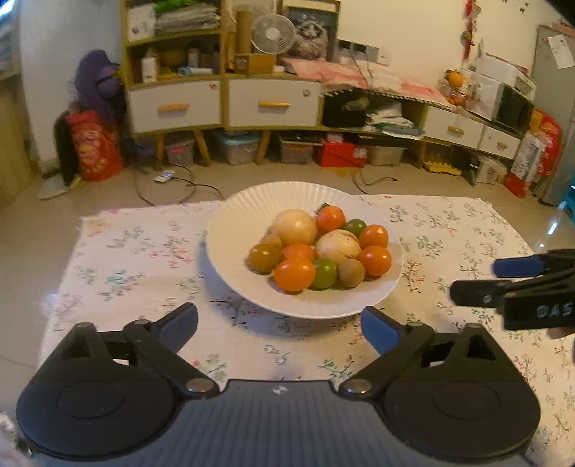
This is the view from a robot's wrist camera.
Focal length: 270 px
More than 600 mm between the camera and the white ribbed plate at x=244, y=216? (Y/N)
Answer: N
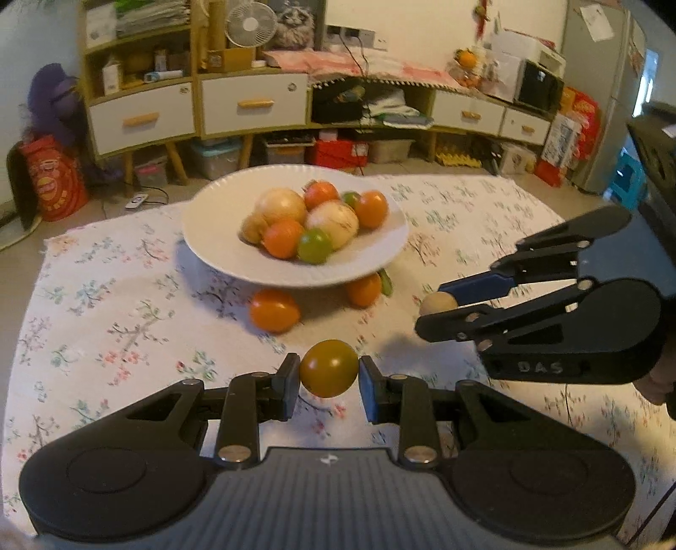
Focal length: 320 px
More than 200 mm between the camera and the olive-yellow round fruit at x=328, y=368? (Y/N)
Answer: N
